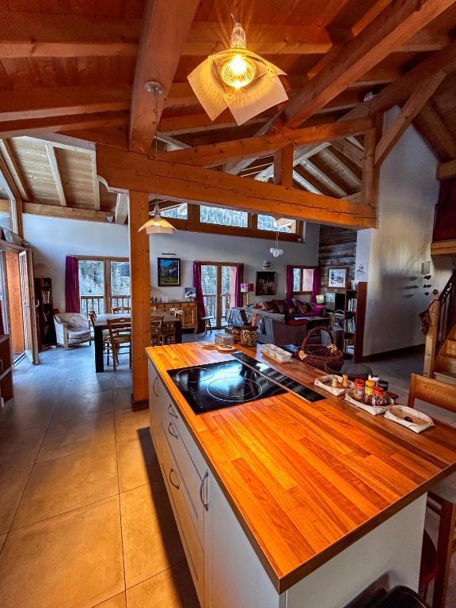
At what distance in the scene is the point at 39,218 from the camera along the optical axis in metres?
5.91

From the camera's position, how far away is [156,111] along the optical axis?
210cm

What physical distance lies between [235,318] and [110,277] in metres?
3.46

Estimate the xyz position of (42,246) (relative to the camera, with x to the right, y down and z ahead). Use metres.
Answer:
(-4.30, -1.33, 5.99)

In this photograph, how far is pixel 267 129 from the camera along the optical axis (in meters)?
3.63

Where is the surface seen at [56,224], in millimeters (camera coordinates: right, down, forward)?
(-4034, -1873, 6082)

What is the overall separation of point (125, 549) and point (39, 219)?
21.9 ft

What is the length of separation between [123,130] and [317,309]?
7.33 meters

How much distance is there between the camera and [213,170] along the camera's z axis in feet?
10.7

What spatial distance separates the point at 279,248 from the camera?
9195mm

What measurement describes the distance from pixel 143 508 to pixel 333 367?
1.74 meters

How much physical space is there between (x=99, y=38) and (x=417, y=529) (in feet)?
9.65

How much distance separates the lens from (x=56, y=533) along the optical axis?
1.58m

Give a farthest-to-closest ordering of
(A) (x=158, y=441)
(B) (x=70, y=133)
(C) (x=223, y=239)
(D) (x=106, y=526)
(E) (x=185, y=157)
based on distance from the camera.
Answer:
(C) (x=223, y=239), (E) (x=185, y=157), (B) (x=70, y=133), (A) (x=158, y=441), (D) (x=106, y=526)

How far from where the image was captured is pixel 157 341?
13.7 ft

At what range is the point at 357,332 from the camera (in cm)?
486

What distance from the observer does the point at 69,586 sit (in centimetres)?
132

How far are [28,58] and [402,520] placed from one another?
329cm

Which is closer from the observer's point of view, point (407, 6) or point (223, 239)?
point (407, 6)

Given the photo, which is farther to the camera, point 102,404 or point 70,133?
point 102,404

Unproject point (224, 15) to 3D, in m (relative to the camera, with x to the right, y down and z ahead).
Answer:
(-0.03, -2.04, 1.83)

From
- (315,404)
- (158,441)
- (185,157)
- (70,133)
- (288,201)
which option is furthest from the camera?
(288,201)
